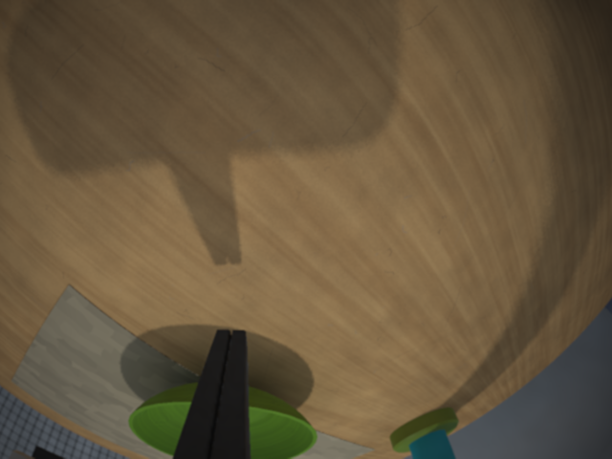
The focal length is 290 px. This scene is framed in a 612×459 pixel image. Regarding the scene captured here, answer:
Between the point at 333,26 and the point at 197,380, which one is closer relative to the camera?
the point at 333,26

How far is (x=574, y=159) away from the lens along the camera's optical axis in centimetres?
14.0

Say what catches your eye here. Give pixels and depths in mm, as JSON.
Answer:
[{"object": "bowl", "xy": [263, 426], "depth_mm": 209}]

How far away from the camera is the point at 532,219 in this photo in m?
0.16

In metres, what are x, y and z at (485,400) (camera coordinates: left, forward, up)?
(-0.257, 0.302, -0.234)

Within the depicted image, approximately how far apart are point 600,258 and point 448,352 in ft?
0.75

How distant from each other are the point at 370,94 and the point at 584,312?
43.1 cm

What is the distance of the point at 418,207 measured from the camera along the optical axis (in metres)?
0.14

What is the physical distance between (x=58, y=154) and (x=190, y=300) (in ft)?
0.34

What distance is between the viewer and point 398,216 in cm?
13.8

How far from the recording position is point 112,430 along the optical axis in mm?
223

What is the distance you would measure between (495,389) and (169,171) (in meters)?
0.44

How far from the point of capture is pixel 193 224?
0.406ft

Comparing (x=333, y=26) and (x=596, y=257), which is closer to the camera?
(x=333, y=26)

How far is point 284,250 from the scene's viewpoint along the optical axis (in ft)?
0.45

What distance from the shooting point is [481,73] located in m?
0.11

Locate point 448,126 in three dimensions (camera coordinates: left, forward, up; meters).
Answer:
(-0.068, 0.120, 0.048)

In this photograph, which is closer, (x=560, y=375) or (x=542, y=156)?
(x=542, y=156)
